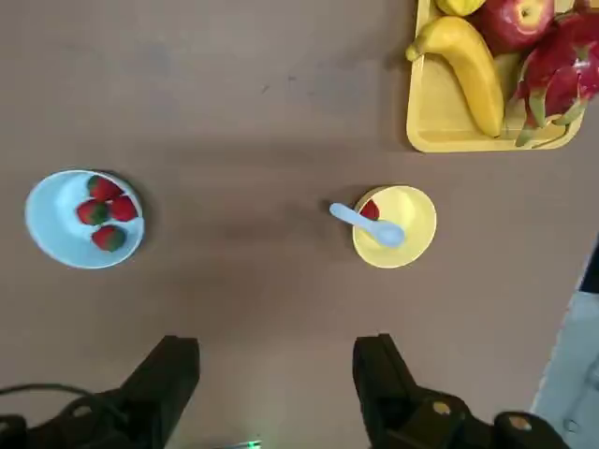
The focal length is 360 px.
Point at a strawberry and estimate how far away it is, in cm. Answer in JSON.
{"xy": [109, 238], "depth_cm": 42.3}
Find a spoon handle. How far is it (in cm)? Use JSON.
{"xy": [338, 210], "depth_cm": 45.3}
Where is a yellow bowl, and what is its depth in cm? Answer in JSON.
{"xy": [404, 205], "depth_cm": 51.6}
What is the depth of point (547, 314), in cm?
66.8
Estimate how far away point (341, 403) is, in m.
0.647
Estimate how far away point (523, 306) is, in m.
0.649
